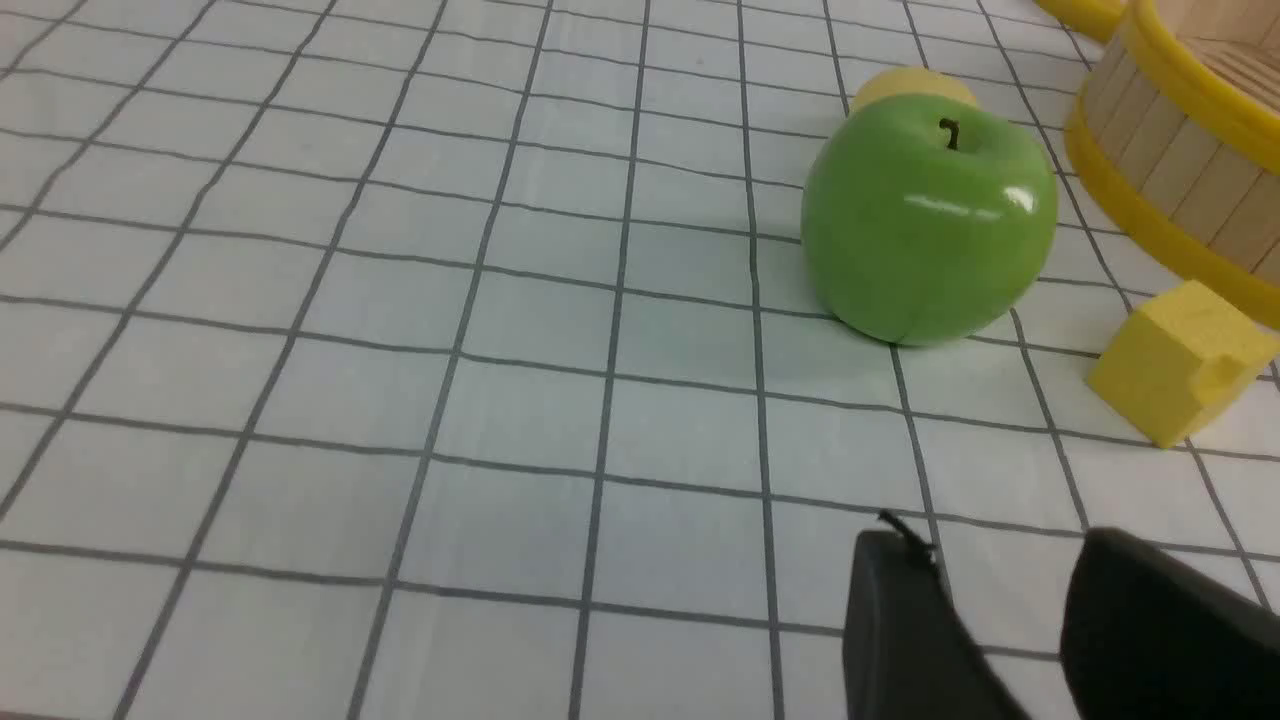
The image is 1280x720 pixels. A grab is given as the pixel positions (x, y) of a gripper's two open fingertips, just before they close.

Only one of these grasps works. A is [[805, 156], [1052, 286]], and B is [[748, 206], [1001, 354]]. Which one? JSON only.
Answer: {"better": "A", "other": "misses"}

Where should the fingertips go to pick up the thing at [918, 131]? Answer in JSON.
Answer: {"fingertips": [[796, 165], [1060, 269]]}

